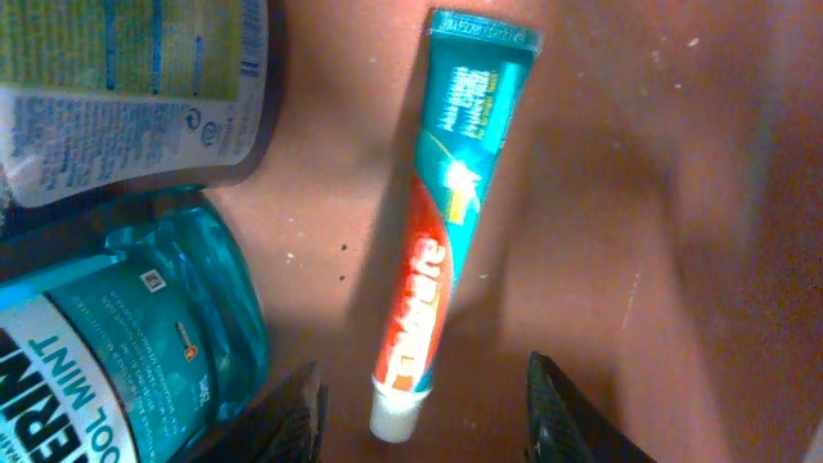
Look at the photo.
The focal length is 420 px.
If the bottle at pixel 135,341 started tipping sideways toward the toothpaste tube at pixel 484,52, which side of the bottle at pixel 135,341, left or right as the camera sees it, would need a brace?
right

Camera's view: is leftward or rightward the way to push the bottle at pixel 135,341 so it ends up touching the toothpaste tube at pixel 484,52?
rightward

